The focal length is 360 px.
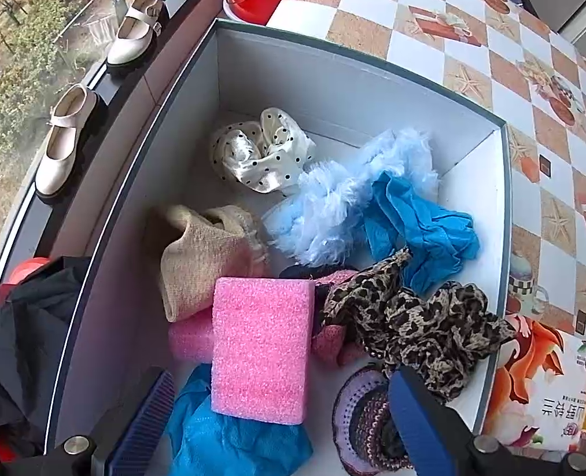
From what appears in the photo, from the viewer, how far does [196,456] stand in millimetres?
156

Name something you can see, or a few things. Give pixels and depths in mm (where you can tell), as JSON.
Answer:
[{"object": "blue cloth", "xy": [422, 232], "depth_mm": 204}, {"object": "polka-dot scrunchie", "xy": [261, 152]}, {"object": "grey open box", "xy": [336, 77], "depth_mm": 222}, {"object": "pink sponge", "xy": [261, 349], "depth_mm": 159}, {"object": "leopard scrunchie", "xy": [416, 320], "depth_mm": 156}]

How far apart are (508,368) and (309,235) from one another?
0.517 ft

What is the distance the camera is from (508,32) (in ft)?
1.30

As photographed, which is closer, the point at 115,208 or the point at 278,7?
the point at 115,208

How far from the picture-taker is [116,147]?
769mm

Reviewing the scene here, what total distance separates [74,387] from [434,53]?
0.45 m

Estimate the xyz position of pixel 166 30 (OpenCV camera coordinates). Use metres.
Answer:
(-0.322, -0.561, 0.784)

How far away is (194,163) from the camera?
0.26 m

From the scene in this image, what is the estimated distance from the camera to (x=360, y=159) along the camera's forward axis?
0.26 m

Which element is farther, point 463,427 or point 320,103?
point 320,103

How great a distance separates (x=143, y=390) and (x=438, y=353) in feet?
0.43

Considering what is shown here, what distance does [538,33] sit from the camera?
1.339ft

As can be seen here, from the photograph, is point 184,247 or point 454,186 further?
point 454,186

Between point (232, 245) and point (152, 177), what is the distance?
5.9 cm

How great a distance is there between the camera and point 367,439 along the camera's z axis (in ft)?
0.54

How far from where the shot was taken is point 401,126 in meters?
0.25

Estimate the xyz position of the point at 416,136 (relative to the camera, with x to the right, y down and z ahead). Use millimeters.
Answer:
(94, -80, 253)
